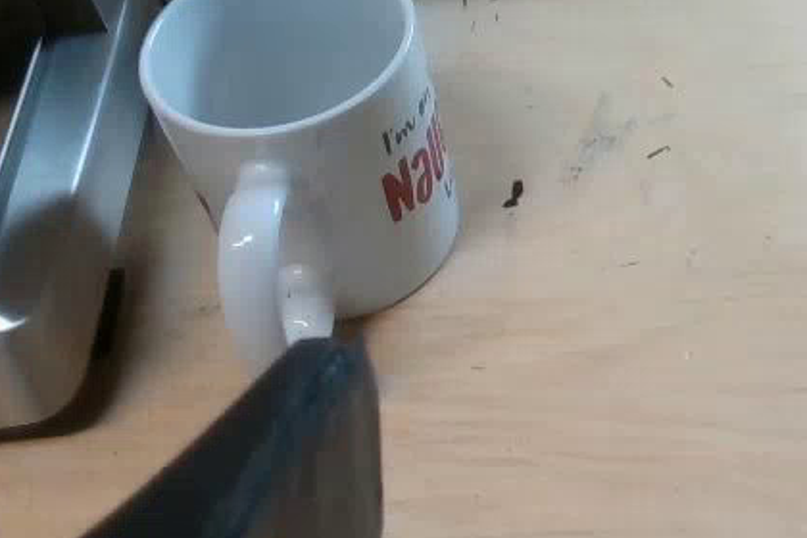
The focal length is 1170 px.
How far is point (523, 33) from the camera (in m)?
0.49
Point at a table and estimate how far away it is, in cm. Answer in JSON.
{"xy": [679, 229], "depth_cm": 41.3}
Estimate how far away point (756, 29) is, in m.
0.48
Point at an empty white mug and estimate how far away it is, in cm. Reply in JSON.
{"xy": [314, 133], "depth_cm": 32.8}
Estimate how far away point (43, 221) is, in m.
0.36
